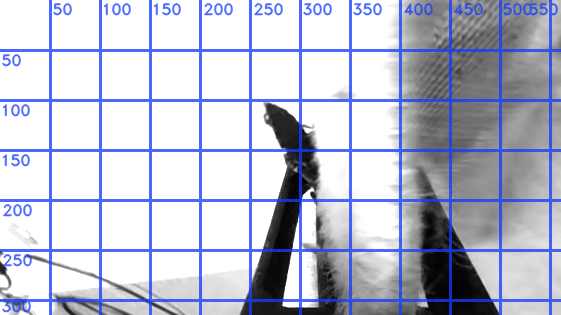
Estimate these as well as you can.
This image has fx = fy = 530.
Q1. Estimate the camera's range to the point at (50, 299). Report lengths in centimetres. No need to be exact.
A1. 117 cm

